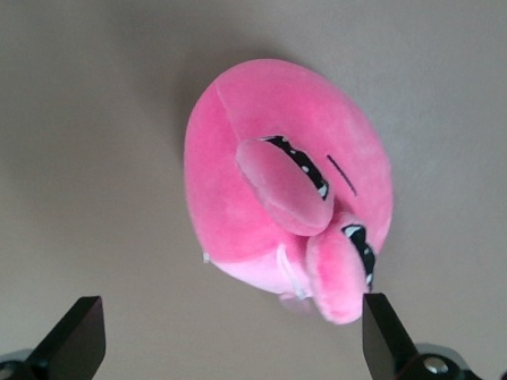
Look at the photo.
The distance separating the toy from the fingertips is 8.3 cm.
